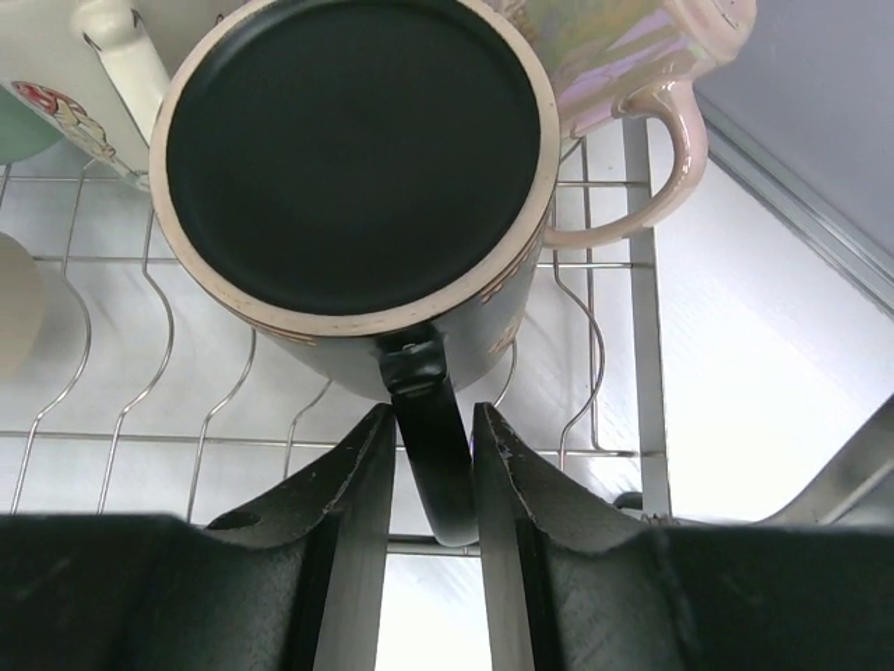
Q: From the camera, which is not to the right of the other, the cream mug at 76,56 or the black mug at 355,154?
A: The cream mug.
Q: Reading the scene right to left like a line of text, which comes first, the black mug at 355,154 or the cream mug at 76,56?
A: The black mug.
